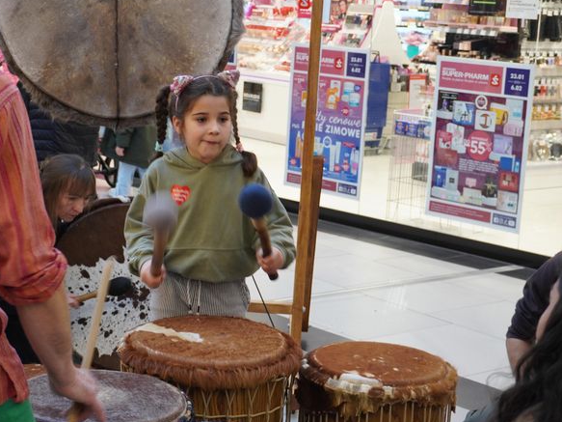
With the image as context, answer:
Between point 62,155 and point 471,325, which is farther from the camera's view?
point 471,325

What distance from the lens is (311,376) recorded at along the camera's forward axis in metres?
2.67

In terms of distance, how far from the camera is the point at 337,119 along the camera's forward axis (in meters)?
7.34

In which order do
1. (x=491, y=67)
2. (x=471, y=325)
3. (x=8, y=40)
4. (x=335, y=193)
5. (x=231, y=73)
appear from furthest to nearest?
(x=335, y=193) > (x=491, y=67) > (x=471, y=325) > (x=231, y=73) > (x=8, y=40)

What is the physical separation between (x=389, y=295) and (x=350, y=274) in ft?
1.55

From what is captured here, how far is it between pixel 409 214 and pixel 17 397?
5.74m

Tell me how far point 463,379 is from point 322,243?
2.70 meters

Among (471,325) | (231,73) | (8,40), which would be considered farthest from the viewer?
(471,325)

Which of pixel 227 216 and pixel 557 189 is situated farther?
pixel 557 189

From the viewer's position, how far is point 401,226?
7197mm

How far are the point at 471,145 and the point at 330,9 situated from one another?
159 cm

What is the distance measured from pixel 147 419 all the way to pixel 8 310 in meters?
1.19

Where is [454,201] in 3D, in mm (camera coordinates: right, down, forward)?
(1134, -63, 6746)

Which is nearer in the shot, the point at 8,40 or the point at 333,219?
the point at 8,40

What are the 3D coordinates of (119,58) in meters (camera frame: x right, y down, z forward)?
(-0.41, -0.39, 2.61)

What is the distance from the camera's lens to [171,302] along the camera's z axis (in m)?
2.96

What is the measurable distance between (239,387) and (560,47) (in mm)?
4507

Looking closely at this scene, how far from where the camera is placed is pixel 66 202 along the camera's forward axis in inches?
135

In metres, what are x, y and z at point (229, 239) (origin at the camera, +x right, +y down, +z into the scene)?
(-0.14, 0.08, 2.90)

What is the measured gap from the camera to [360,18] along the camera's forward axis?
7287 millimetres

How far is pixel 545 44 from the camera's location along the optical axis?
6.32m

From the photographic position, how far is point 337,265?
249 inches

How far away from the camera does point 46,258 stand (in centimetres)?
156
